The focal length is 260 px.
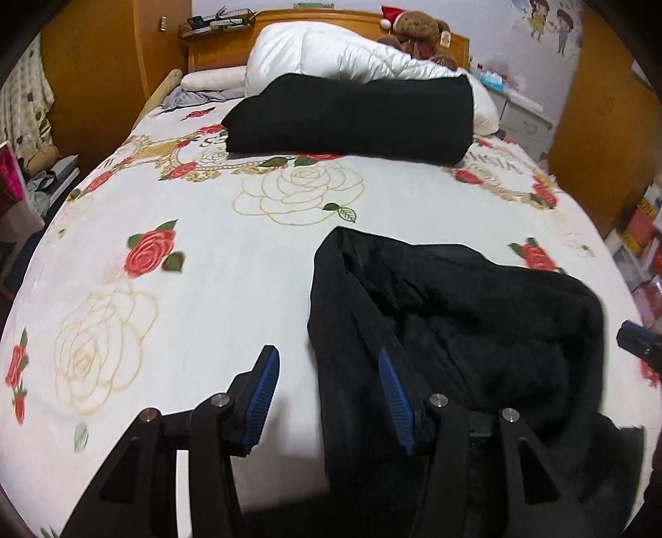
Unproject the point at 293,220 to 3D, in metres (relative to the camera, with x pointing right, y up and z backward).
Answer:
(-0.043, 0.080, -0.312)

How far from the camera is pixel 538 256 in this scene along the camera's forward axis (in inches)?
12.15

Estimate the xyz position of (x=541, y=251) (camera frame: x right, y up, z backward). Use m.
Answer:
(0.367, 0.055, -0.317)

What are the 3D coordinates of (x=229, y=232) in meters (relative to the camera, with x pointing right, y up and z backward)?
(-0.122, 0.064, -0.296)

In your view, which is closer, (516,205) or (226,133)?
(516,205)

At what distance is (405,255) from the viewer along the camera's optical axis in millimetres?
203

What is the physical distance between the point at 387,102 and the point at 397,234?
0.292m

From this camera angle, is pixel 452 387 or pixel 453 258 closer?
pixel 452 387

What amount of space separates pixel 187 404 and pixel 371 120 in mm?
498

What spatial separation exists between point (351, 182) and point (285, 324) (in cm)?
25.4

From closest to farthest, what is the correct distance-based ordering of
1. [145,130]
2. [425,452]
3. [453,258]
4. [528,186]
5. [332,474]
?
1. [425,452]
2. [332,474]
3. [453,258]
4. [528,186]
5. [145,130]

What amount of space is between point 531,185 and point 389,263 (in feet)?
2.012

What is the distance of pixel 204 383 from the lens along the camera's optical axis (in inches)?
7.36

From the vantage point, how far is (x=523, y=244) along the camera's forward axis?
32.4 centimetres

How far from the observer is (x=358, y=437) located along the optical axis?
13.4cm

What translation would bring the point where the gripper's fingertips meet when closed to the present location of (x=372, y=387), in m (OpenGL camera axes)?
(0.028, -0.029, -0.014)

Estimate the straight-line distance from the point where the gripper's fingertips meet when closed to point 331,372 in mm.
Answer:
39

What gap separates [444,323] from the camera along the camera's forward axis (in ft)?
0.629

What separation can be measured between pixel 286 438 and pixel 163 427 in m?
0.128

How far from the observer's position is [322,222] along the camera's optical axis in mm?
311

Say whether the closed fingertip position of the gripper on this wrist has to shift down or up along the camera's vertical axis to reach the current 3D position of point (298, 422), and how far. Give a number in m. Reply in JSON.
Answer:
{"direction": "down", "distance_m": 0.073}

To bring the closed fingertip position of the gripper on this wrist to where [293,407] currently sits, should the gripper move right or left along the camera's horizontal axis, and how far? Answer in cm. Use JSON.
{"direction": "left", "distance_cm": 2.6}

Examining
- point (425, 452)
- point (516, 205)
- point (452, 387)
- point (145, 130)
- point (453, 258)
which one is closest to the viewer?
point (425, 452)

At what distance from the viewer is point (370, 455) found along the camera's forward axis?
0.414ft

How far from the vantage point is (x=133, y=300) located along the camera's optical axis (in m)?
0.231

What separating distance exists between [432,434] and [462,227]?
33.8 cm

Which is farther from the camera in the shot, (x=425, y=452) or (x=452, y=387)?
(x=452, y=387)
